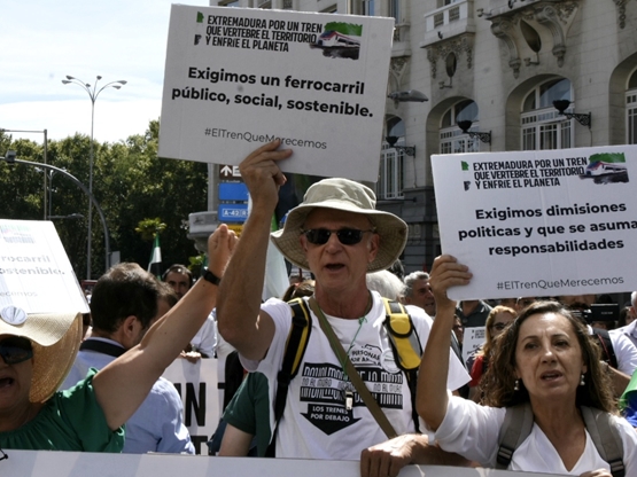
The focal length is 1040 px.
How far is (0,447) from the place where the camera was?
284 cm

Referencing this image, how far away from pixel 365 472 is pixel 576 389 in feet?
2.50

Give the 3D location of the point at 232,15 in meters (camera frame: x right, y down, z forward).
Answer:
(-0.26, -0.67, 3.09)

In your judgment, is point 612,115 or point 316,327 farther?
point 612,115

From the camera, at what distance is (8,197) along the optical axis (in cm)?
7668

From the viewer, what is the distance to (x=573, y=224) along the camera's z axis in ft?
9.91

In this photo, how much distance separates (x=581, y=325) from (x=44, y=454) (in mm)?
1624

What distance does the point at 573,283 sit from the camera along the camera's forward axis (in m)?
2.96

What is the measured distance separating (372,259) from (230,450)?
34.5 inches

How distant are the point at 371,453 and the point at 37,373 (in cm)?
102

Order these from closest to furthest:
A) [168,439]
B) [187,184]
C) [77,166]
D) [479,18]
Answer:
[168,439]
[479,18]
[187,184]
[77,166]

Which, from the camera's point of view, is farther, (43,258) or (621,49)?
(621,49)

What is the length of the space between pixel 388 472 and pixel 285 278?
175 inches

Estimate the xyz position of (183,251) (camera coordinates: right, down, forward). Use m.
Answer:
(-7.51, 0.73, 57.19)

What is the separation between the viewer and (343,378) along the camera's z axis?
3103 mm

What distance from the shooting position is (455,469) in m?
2.76

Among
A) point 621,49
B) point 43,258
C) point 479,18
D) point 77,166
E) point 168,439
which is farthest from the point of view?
point 77,166

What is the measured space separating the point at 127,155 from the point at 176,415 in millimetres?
71770

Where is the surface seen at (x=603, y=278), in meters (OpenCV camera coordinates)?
(0.81, 0.11, 2.99)

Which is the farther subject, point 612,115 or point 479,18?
point 479,18

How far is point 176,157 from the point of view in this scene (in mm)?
2979

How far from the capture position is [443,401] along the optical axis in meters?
2.88

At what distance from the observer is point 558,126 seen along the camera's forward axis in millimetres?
25624
